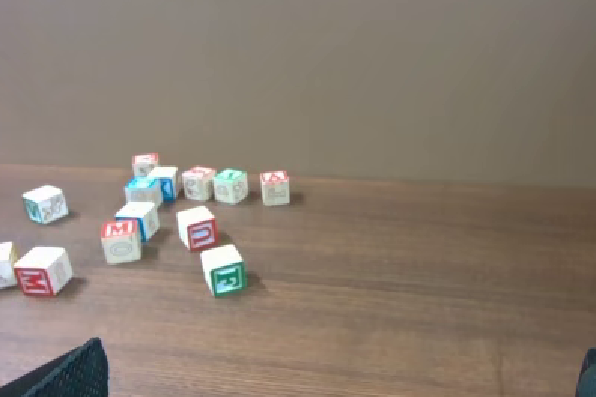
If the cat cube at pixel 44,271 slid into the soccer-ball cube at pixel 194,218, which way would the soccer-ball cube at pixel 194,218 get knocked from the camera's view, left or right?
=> right
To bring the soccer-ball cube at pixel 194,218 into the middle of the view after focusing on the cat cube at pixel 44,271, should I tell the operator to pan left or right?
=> right
